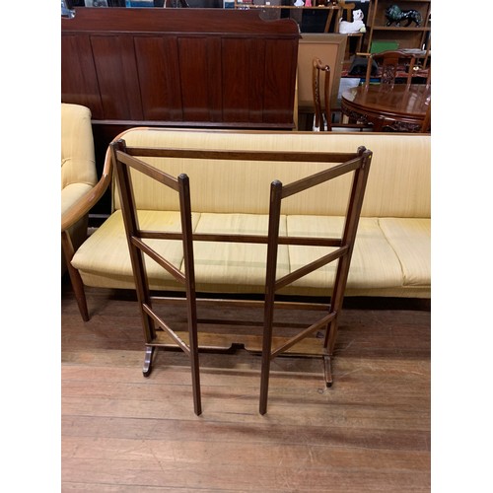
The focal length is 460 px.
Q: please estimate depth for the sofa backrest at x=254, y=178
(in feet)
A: 7.6 ft
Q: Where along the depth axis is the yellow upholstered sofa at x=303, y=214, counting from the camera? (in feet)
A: 7.9 ft
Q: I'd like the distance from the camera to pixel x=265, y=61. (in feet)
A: 8.0 ft
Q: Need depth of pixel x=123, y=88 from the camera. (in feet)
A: 8.4 ft
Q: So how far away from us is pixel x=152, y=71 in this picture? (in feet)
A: 8.2 ft
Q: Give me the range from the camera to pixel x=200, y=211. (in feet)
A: 8.0 ft
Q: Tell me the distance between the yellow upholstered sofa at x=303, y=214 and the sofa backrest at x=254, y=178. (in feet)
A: 1.0 ft
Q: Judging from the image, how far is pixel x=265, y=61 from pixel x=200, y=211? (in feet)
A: 2.8 ft
